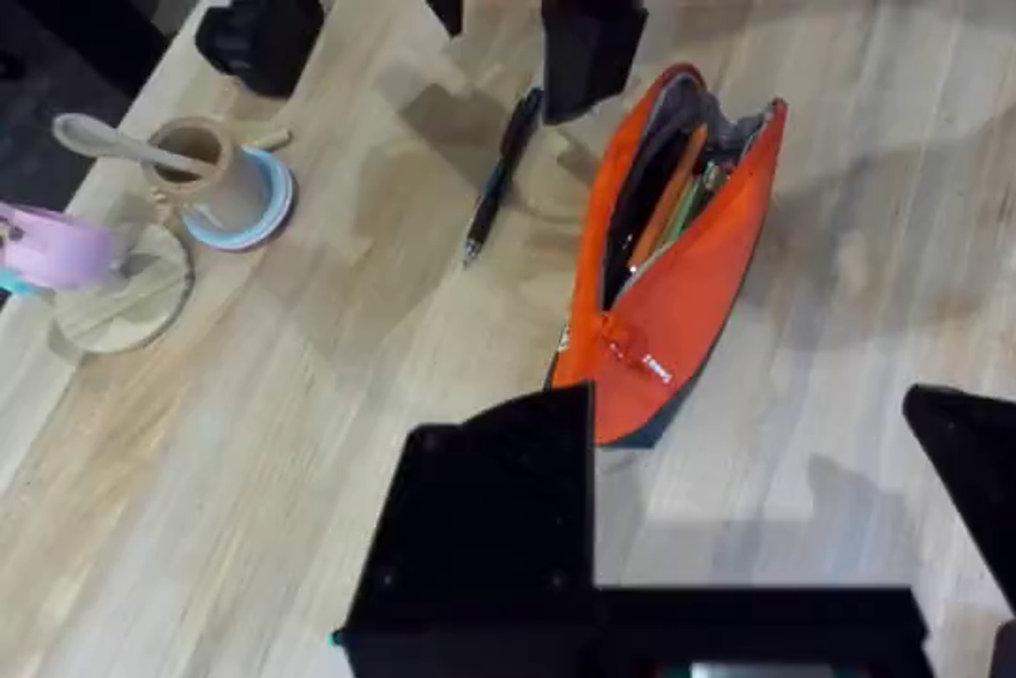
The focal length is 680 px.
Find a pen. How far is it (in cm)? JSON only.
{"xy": [520, 129], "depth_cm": 49.4}
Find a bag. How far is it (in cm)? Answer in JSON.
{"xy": [653, 302], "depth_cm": 35.5}
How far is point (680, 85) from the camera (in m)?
0.404
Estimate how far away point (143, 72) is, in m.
1.350
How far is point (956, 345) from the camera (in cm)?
41.3
